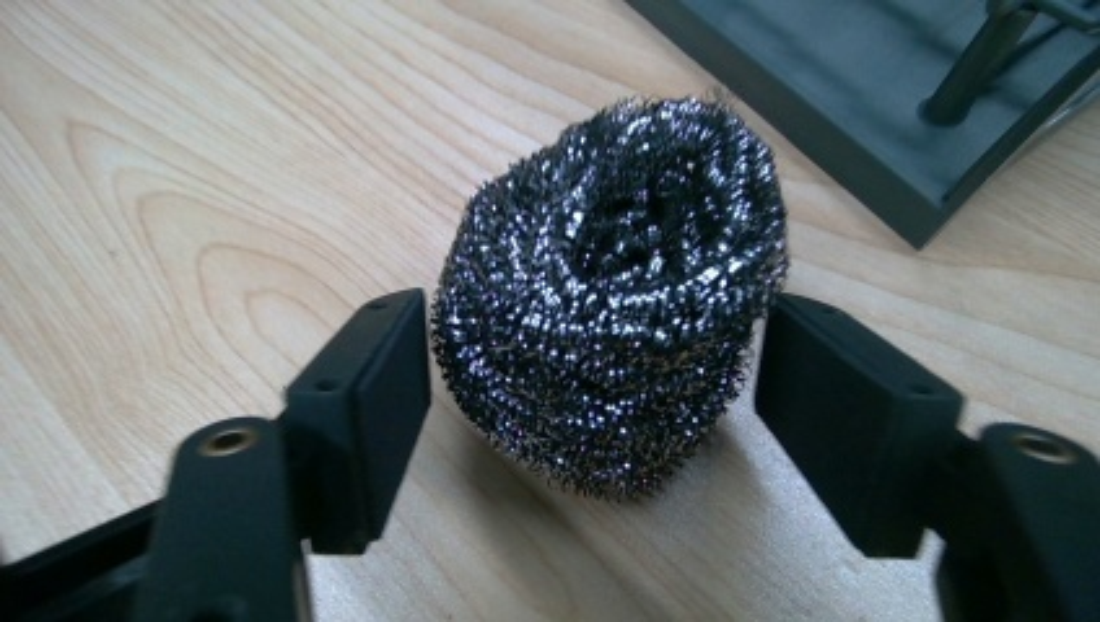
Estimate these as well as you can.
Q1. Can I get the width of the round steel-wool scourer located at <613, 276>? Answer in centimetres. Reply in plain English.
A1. The round steel-wool scourer located at <613, 276> measures 4.4 cm across.

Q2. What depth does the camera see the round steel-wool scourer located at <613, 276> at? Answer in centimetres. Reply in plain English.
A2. The distance from the camera to the round steel-wool scourer located at <613, 276> is 7.4 cm.

